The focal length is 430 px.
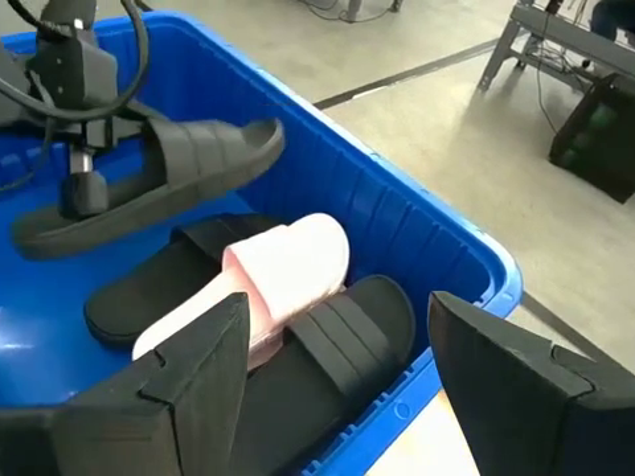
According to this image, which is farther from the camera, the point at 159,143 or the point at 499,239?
the point at 499,239

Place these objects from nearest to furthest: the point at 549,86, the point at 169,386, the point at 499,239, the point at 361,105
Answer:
1. the point at 169,386
2. the point at 499,239
3. the point at 361,105
4. the point at 549,86

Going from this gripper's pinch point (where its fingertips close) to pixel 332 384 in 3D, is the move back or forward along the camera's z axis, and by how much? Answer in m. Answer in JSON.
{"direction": "forward", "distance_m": 0.261}

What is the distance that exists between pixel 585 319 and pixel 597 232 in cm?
62.3

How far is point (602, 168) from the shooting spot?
2401 millimetres

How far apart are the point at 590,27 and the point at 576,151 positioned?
1.052m

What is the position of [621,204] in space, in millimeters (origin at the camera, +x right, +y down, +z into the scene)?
(1692, -188, 2423)

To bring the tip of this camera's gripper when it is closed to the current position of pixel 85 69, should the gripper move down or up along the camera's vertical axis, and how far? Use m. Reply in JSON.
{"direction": "up", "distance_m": 0.138}

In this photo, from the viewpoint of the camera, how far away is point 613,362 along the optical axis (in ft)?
5.556

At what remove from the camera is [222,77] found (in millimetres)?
562

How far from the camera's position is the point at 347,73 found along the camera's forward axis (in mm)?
2931

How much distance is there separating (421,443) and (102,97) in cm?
43.5

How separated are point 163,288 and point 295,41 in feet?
10.075

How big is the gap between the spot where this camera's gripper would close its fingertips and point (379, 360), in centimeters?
28.7

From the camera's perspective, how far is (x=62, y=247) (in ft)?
1.087

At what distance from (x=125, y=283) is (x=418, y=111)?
2.595 m

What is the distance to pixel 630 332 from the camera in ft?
5.962

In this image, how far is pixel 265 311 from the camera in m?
0.401

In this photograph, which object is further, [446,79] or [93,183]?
[446,79]

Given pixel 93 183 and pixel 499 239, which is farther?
pixel 499 239

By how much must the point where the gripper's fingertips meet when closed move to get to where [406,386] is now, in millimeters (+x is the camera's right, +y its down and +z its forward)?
(50, 79, 175)

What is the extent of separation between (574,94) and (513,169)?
1304 mm

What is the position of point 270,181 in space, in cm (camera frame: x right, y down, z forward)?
(-6.2, -7.4, 56.9)

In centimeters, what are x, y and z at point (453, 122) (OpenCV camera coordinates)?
(84.5, -72.3, 271.5)

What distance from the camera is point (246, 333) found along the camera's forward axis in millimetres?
100

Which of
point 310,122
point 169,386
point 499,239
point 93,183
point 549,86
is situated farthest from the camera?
point 549,86

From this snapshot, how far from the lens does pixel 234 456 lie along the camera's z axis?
1.192 ft
